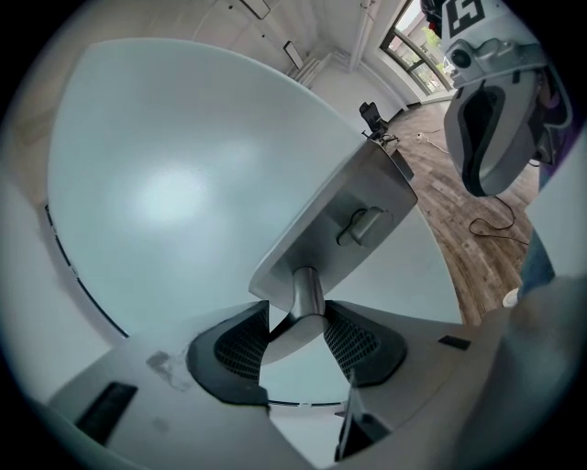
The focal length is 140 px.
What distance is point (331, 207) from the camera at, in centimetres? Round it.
10
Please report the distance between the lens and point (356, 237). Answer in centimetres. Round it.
10
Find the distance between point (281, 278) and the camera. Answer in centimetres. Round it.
11
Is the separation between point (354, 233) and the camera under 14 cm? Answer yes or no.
yes
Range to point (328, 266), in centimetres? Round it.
11
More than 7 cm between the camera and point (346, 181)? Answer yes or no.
yes
